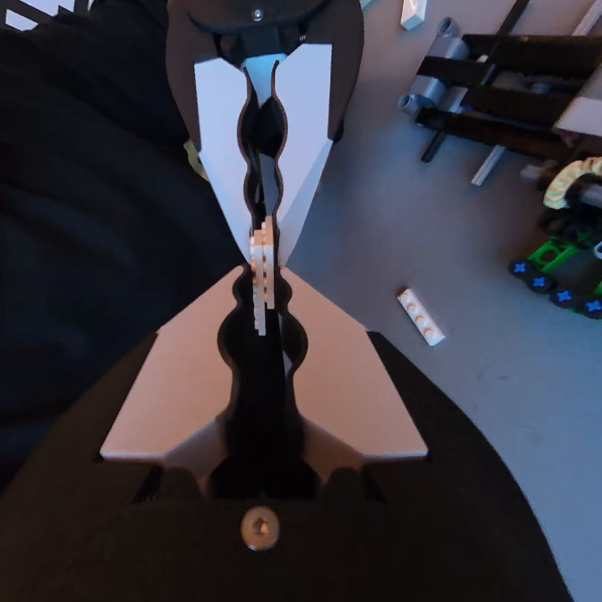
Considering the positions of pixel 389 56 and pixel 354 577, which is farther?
pixel 389 56

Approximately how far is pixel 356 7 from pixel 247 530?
19.1 centimetres

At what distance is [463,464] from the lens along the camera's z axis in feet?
0.215

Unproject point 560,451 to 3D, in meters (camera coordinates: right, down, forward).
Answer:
(0.096, 0.057, 0.135)

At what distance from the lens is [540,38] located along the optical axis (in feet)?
0.442

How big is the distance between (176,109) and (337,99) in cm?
32.0

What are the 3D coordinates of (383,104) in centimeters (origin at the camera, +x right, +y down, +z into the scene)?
(5.0, -12.4, 21.3)

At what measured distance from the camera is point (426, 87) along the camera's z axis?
0.534 ft

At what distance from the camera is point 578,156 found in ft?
0.319

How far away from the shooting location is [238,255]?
33.9cm

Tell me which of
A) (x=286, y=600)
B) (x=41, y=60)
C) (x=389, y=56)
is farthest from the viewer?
(x=41, y=60)

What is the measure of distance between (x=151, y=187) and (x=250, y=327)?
6.83 inches

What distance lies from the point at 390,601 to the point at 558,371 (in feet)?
0.418

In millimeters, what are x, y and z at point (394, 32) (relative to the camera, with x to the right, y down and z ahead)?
(56, -166, 210)

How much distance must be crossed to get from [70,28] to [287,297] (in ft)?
1.318

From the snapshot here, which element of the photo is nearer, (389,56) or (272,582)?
(272,582)

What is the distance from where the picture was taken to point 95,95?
316mm

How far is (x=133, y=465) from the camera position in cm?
5.9

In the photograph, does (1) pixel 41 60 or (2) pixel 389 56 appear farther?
(1) pixel 41 60

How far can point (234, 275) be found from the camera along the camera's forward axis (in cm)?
12.0

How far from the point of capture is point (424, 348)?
0.180m

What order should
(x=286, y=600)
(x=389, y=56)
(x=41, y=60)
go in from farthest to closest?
(x=41, y=60), (x=389, y=56), (x=286, y=600)

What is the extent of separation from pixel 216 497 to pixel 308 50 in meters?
0.294
